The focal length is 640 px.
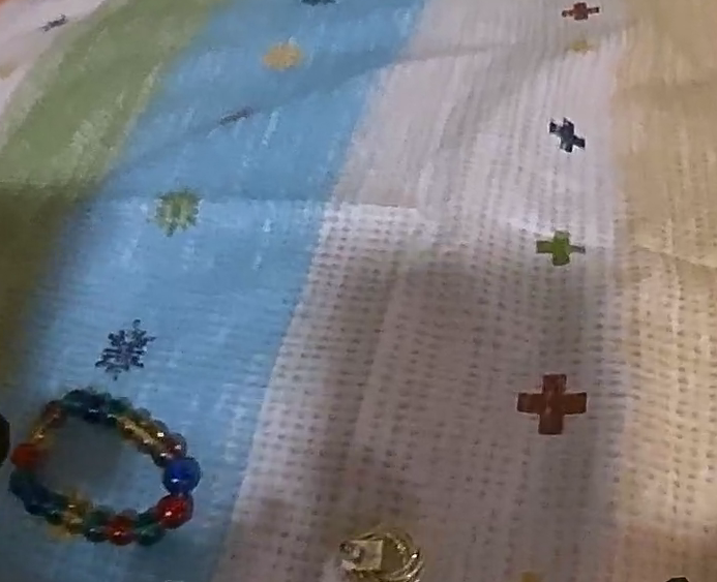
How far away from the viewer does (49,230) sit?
9.85 inches

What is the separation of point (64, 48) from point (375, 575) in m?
0.357

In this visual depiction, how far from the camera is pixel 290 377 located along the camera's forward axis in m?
0.190

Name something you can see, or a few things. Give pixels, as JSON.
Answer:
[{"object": "small gold ring", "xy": [384, 560]}]

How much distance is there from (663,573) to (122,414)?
167 millimetres

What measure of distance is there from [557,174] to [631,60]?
98 mm

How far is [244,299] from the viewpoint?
0.691 ft

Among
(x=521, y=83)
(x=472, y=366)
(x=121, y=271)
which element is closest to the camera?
(x=472, y=366)

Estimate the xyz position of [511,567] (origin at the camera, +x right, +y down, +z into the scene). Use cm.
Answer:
(3.8, 6.9, 14.6)

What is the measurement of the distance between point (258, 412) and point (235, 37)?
221mm

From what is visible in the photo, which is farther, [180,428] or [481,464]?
[180,428]

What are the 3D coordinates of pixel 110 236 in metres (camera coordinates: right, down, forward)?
(-0.098, -0.025, 0.240)

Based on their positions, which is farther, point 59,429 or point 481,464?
point 59,429

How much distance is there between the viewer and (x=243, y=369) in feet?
0.638

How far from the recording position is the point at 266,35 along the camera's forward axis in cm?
31.4

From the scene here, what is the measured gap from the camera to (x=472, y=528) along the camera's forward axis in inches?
6.08

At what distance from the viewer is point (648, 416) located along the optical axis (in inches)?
6.55

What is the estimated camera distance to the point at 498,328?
0.627ft
